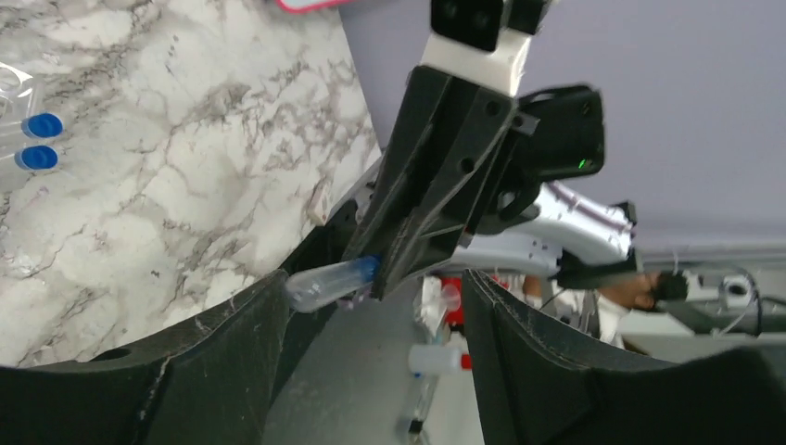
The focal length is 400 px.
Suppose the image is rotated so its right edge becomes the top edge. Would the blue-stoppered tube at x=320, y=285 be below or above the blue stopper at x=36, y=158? above
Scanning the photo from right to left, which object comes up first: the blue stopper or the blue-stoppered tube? the blue-stoppered tube
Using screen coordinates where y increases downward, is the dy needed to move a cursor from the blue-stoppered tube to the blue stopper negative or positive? negative
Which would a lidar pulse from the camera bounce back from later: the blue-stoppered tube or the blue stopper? the blue stopper
